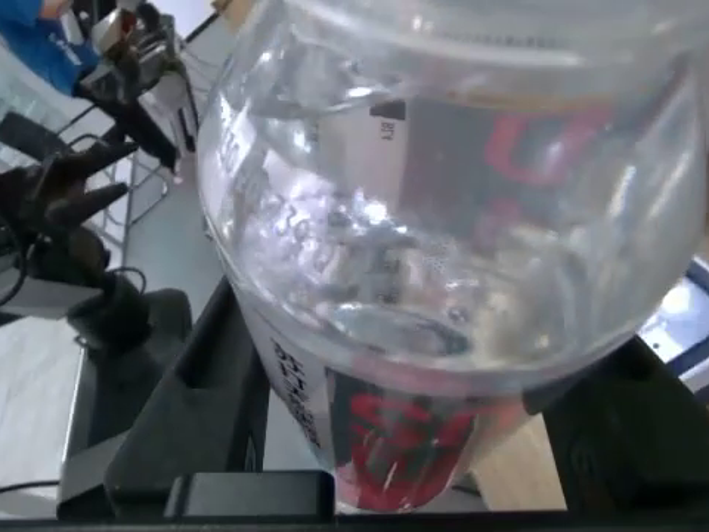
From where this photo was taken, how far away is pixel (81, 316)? 559 millimetres
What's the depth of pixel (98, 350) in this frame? 613 millimetres
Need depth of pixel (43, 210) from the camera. 471 millimetres
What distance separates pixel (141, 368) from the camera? 590 millimetres
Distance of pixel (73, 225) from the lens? 489 millimetres
